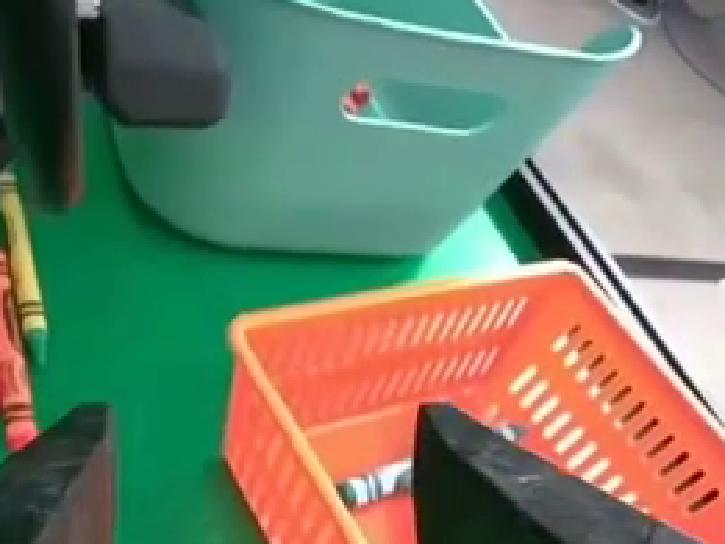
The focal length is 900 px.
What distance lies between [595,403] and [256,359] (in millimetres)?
136

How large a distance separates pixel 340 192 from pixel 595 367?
0.110 metres

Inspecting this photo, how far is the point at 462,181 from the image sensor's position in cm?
36.6

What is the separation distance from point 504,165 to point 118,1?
17.8 centimetres

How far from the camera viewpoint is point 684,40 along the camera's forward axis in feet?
10.913

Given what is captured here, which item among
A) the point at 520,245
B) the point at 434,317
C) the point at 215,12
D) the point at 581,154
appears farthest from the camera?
the point at 581,154

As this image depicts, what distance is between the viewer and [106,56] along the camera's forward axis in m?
0.225

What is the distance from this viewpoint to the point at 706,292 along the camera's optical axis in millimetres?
2265

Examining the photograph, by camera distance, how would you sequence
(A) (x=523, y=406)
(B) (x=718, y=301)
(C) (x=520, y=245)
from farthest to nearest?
(B) (x=718, y=301)
(C) (x=520, y=245)
(A) (x=523, y=406)

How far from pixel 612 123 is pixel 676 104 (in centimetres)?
37.7

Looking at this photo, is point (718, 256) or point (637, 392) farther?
point (718, 256)

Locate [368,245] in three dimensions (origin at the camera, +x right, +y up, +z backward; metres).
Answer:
(0.001, 0.011, -0.382)

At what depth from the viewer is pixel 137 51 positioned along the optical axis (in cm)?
22.8

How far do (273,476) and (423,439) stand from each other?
0.526ft

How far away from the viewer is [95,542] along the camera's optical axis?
0.085 m

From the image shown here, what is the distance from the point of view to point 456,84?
311 millimetres

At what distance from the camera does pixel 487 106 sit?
1.150ft

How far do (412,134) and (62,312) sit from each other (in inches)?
5.43

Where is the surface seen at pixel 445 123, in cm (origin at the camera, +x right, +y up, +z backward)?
(3.0, 5.7, -36.3)

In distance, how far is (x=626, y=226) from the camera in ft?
7.608

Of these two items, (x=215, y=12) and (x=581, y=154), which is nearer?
(x=215, y=12)

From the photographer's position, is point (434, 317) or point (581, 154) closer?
point (434, 317)

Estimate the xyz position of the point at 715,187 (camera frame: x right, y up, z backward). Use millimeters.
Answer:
(935, 227, -2655)
